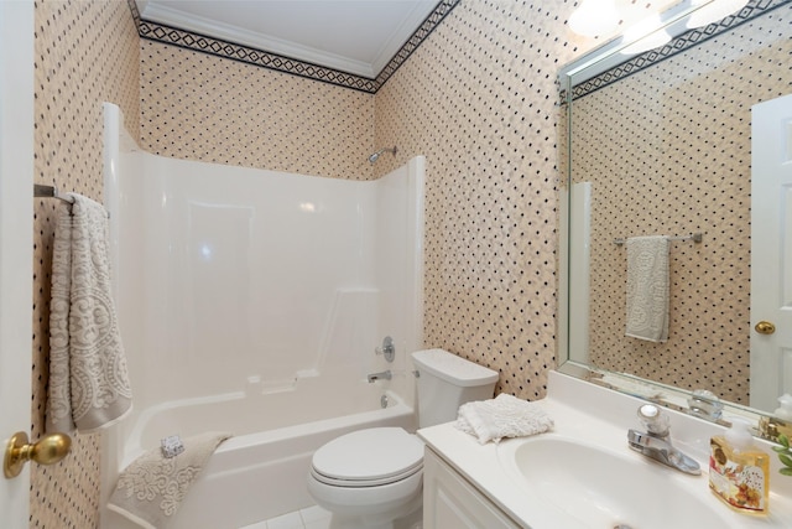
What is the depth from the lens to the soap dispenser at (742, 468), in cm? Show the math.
Edges: (739, 421), (739, 511)
Physical span across the view ~ 16.3 cm
Span in the image = 511 - 421 = 90 px
Focal length ~ 350 px
Distance from the camera = focal length * physical span / span in the image = 350 * 16.3 / 90 = 63.4 cm
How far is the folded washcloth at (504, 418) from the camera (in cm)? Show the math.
Edges: (456, 426), (545, 410)
Physical span across the view ~ 23.7 cm
Span in the image = sqrt((545 - 456)**2 + (426 - 410)**2) = 90 px
Distance from the camera = focal length * physical span / span in the image = 350 * 23.7 / 90 = 92.2 cm
